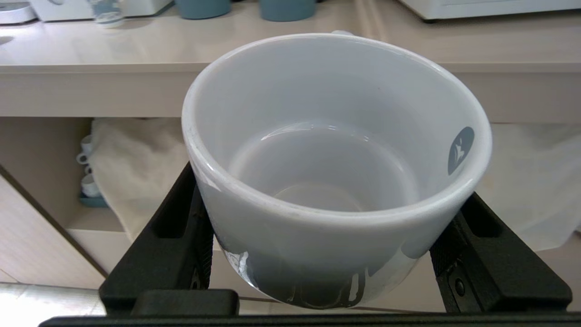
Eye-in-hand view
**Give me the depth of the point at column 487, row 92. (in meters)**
0.432m

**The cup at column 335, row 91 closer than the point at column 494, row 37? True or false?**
true

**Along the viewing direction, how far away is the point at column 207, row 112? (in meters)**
0.093m

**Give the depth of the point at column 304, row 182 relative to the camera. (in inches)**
5.4in

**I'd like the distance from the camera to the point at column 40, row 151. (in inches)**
30.3in

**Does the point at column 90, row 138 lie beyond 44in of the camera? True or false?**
false

